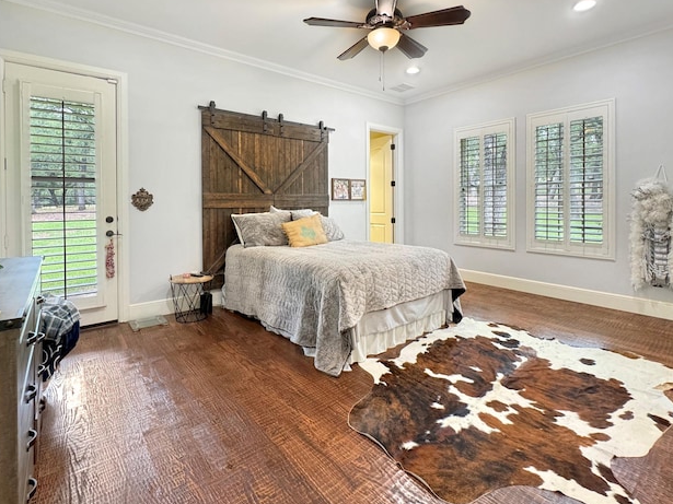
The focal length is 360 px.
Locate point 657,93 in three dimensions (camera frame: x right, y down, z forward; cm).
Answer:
(338, -168, 383)

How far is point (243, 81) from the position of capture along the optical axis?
4460 millimetres

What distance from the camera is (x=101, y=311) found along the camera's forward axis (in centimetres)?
360

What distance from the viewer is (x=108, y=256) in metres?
3.58

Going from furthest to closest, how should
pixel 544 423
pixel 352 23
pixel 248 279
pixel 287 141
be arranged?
pixel 287 141 → pixel 248 279 → pixel 352 23 → pixel 544 423

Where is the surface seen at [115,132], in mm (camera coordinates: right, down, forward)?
(-2185, -1180, 3548)

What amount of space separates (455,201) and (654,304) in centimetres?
276

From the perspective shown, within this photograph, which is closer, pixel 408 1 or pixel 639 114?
pixel 408 1

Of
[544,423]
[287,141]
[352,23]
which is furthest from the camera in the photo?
[287,141]

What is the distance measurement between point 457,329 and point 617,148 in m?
2.83

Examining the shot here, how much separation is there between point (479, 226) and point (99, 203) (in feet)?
16.1

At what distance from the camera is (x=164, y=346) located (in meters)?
3.14

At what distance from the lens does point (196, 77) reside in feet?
13.4

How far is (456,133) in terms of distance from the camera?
5694 mm

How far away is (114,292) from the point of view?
3655mm

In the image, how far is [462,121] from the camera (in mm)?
5622

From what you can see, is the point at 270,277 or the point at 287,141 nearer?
the point at 270,277

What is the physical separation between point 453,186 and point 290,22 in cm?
343

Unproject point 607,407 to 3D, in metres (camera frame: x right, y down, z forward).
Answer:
(1.62, 0.93, 2.18)

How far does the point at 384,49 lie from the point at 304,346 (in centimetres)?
275

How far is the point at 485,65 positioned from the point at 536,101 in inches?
32.6

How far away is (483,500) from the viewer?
1.49 meters
